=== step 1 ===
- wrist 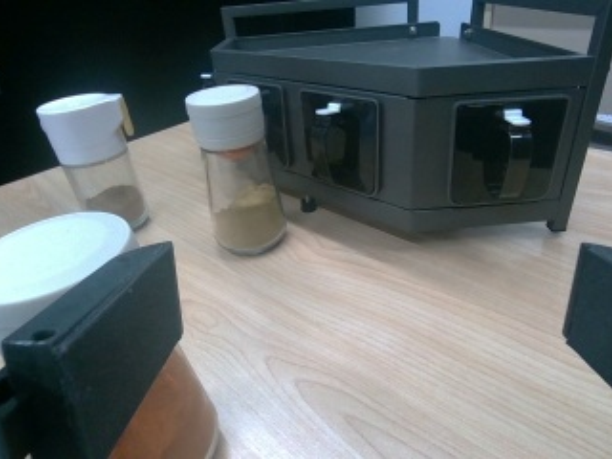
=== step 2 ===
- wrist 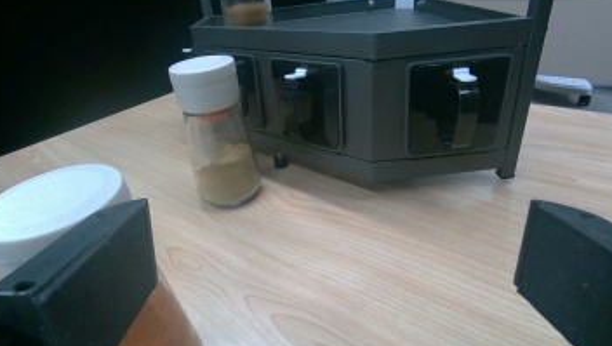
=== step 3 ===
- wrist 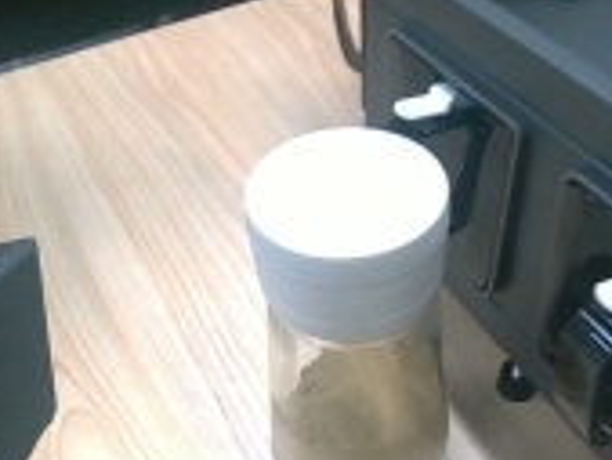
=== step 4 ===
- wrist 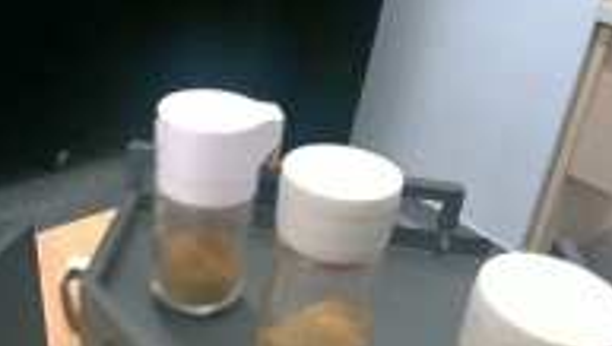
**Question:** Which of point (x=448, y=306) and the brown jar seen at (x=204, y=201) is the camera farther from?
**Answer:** Point (x=448, y=306) is further.

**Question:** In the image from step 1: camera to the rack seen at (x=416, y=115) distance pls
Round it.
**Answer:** Approximately 12 inches.

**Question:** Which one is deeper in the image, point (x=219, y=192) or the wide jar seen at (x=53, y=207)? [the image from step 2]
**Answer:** The more distant is point (x=219, y=192).

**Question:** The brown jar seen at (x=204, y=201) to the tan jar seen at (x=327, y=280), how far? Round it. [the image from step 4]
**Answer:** Just about 4 inches.

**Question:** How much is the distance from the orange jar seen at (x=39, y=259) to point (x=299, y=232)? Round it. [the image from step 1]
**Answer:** About 11 inches apart.

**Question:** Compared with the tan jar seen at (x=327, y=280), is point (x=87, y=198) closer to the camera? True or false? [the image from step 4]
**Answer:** False

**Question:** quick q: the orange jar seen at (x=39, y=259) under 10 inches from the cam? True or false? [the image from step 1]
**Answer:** True

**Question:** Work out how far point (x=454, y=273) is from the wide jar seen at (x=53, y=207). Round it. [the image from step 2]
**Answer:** About 10 inches.

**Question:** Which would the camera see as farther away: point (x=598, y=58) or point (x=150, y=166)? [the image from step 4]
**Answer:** That's point (x=598, y=58).

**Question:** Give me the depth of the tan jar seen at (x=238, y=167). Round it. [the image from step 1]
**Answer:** I'd say 14 inches.

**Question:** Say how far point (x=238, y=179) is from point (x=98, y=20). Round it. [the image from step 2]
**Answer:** Around 39 inches.

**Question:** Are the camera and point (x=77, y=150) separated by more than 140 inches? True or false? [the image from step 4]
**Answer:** False

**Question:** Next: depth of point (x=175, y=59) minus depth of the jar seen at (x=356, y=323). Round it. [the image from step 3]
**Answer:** Looks like 14 inches.

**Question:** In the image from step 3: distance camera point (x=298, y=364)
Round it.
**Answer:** Close to 10 inches.

